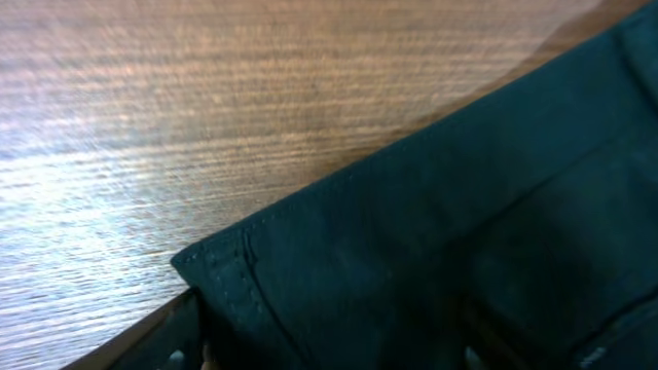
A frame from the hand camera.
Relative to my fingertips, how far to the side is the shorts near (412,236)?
right by 2.9 cm
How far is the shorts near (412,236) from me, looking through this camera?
roughly 11.2 cm
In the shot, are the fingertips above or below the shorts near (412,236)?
below
